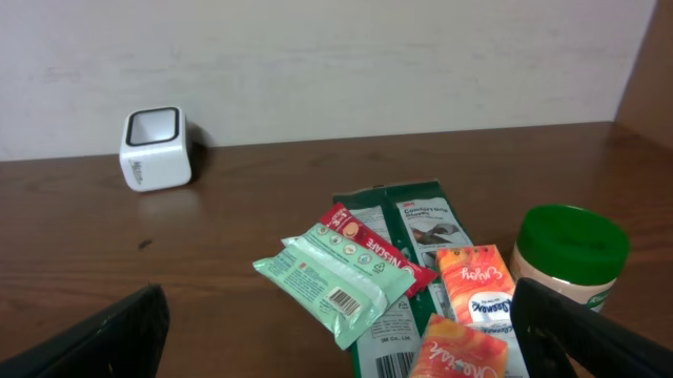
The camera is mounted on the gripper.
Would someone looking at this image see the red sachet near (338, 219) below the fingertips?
no
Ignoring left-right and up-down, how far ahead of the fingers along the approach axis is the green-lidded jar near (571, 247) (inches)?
5.1
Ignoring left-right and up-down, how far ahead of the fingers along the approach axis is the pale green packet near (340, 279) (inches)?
6.4
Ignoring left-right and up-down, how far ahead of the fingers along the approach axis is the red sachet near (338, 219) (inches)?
10.3
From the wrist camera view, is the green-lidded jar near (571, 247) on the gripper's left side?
no
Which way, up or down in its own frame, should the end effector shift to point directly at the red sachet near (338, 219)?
down
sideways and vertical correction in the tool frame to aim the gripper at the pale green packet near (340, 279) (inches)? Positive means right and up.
(0.2, -4.8)
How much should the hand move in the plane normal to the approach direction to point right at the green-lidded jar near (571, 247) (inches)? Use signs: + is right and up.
(6.6, -2.7)
